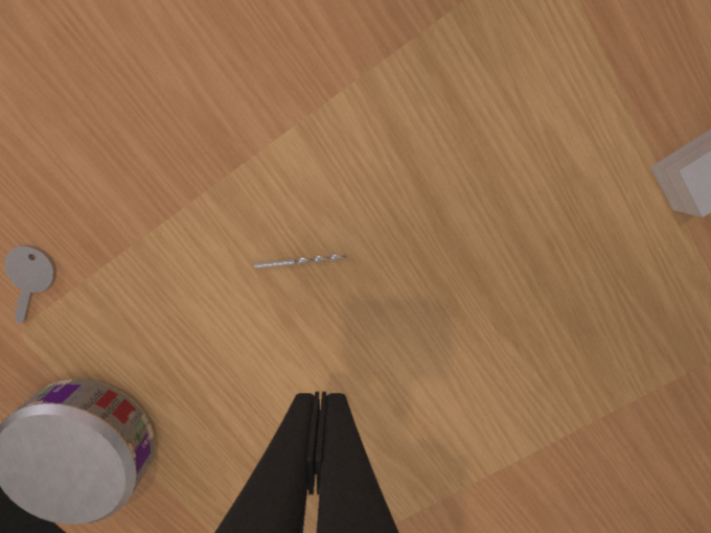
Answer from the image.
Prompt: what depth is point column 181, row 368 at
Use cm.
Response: 27.9 cm.

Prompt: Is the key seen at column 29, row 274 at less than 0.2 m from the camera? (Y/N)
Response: N.

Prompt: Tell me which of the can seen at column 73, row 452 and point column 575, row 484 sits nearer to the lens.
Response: The can seen at column 73, row 452.

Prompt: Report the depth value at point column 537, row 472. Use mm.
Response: 301 mm.

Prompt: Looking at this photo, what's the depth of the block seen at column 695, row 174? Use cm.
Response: 22.3 cm.

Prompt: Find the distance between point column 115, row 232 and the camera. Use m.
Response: 0.255 m.

